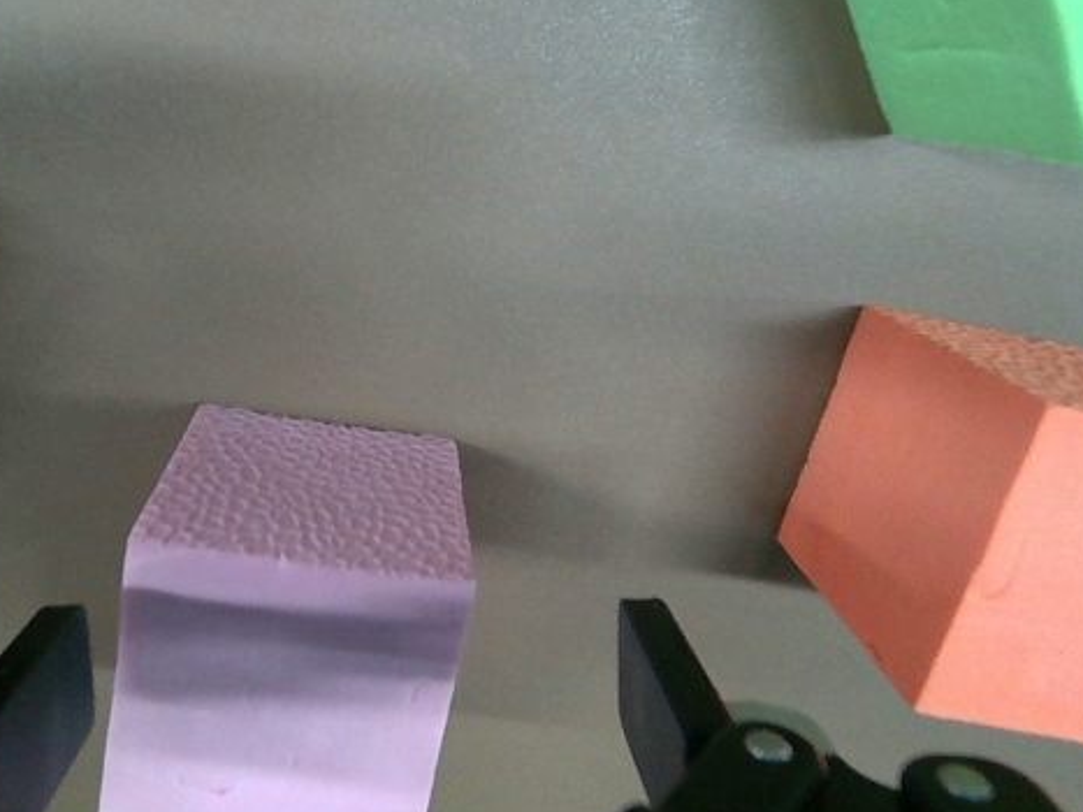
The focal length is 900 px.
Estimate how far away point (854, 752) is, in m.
0.232
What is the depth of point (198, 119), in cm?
18.9
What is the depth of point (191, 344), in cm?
20.2
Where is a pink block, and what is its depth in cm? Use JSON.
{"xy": [300, 551], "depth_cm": 15.5}
